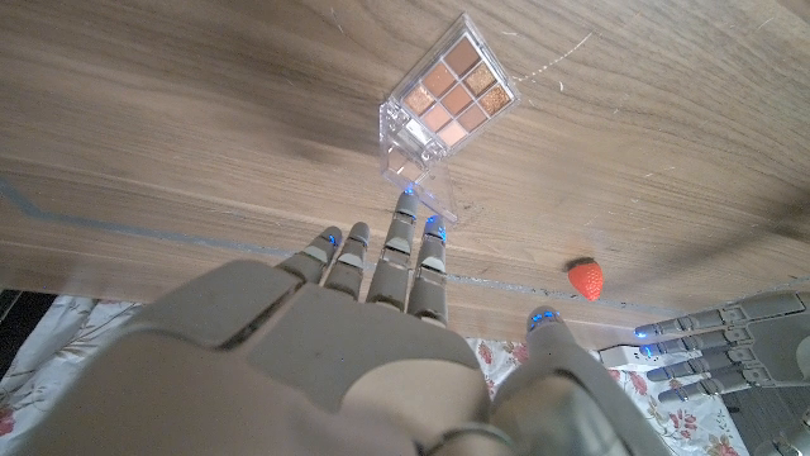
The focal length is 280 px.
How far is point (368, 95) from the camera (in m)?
0.207
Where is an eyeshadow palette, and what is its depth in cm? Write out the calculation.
Pixel: (453, 94)
Edge pixels: (398, 84), (481, 130)
Apparent size = sqrt((481 - 398)**2 + (130 - 84)**2) = 95 px
Actual size ~ 7.0 cm
Depth = focal length * actual size / apparent size = 280 * 7.0 / 95 = 20.6 cm
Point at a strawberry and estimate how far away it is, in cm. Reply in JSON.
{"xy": [586, 278], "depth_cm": 37.9}
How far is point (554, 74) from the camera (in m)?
0.195
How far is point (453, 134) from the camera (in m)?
0.221
